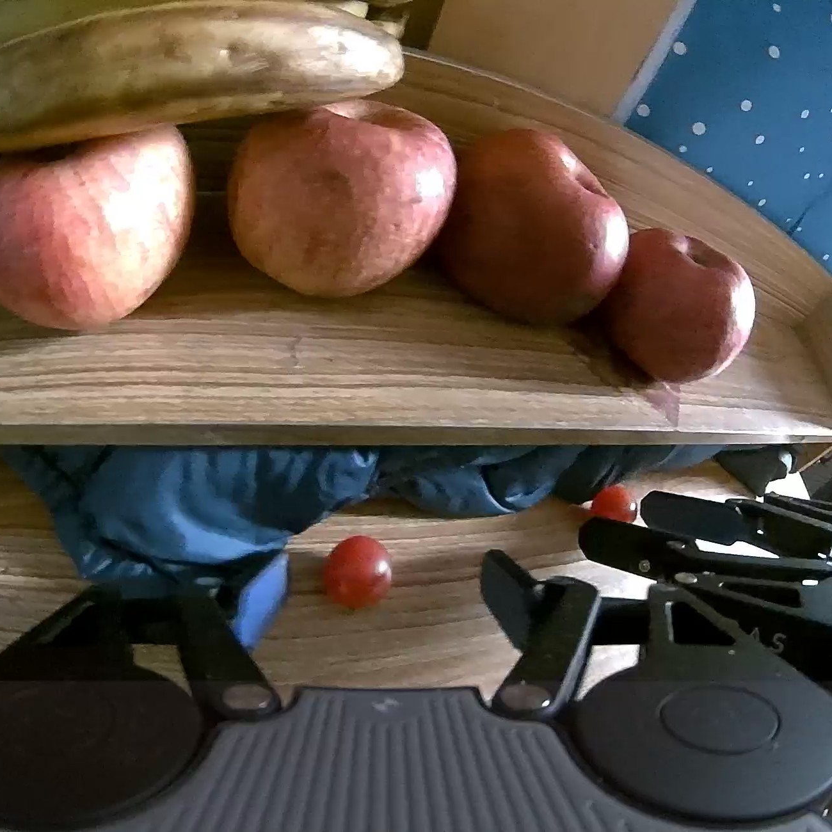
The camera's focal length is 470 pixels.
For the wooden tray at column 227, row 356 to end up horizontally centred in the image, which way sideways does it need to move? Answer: Right.
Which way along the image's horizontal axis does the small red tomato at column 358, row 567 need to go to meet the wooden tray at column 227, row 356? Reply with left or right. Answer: Left.
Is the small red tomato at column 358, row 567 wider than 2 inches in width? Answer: No.
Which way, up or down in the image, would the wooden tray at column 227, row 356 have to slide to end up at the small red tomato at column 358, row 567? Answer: Down.
